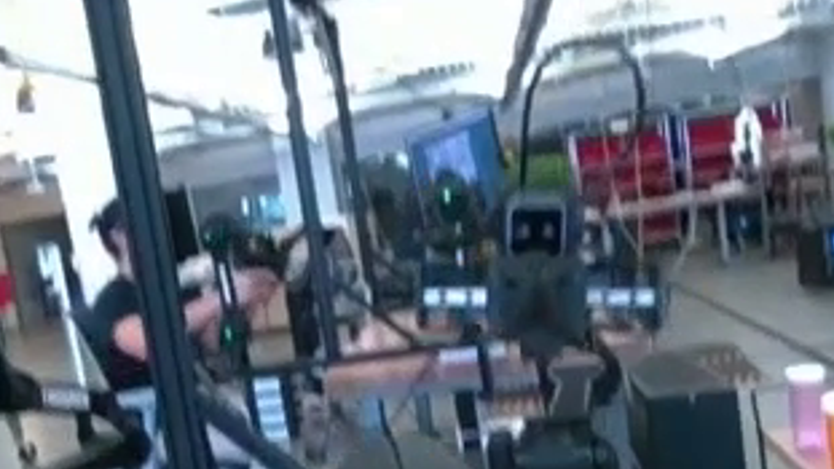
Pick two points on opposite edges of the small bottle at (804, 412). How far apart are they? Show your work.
True size: about 6.8 cm
Edges: (804, 365), (804, 451)
Apparent size = 451 - 365 = 86 px
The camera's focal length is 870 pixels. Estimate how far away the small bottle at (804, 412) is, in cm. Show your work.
Distance from the camera = focal length * true size / apparent size = 870 * 6.8 / 86 = 68.8 cm
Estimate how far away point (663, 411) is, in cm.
254.4
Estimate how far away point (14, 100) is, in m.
4.735
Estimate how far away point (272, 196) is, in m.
4.734
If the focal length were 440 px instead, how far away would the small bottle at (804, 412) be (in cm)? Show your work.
Distance from the camera = focal length * true size / apparent size = 440 * 6.8 / 86 = 34.8 cm
